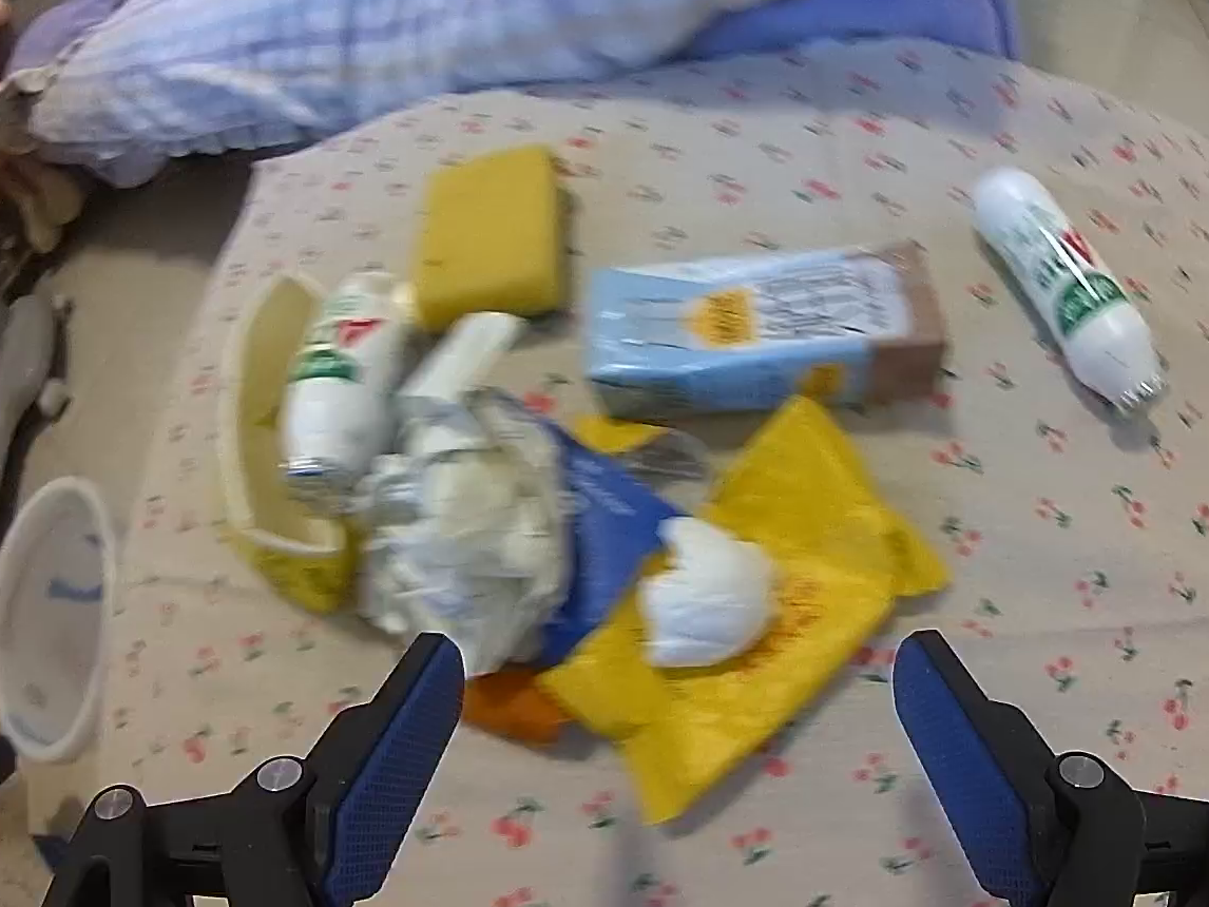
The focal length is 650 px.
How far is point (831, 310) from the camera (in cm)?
20.2
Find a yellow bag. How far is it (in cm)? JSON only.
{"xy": [795, 495], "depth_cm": 20.0}
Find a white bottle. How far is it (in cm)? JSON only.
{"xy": [1100, 333], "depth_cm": 20.1}
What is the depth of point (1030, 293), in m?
0.230
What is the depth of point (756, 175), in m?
0.281
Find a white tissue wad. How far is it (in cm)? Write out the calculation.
Pixel: (708, 604)
Edge pixels: (706, 522), (706, 664)
Apparent size = 664 − 522 = 142 px
Actual size ≈ 4.0 cm
Distance from the camera = focal length × actual size / apparent size = 650 × 4.0 / 142 = 18.3 cm
